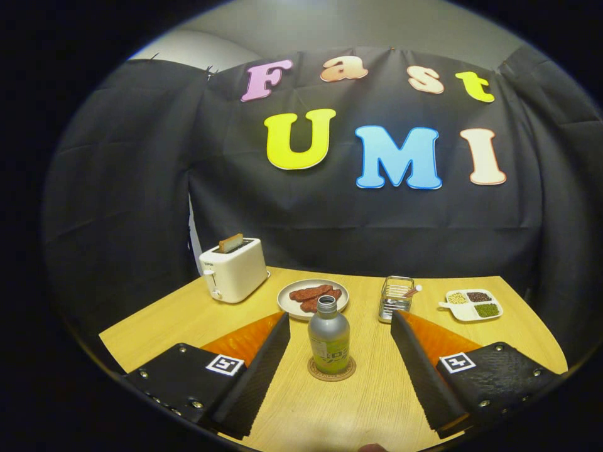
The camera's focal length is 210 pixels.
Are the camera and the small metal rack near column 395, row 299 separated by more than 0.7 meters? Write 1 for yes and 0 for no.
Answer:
0
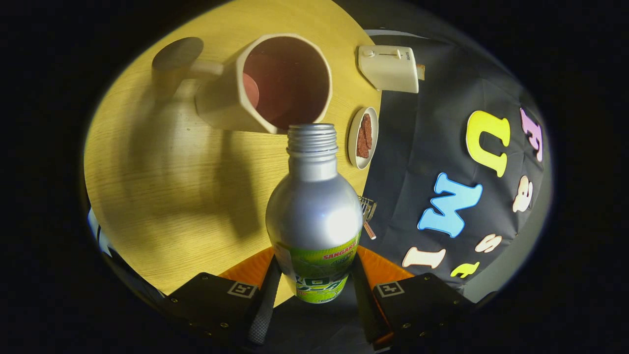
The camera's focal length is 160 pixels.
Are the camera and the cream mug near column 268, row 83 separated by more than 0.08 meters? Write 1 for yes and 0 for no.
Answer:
1
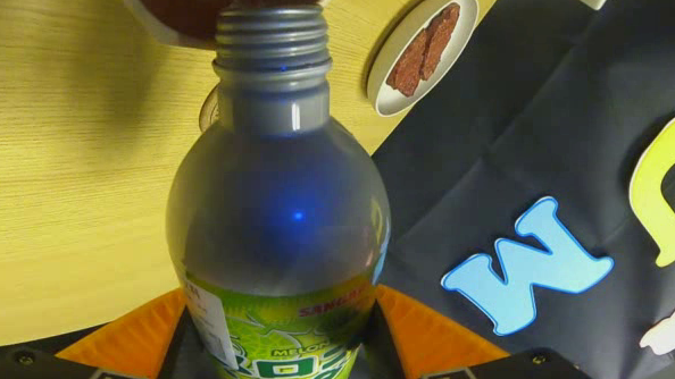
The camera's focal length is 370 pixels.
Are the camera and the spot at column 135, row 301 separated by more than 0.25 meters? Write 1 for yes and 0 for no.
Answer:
1
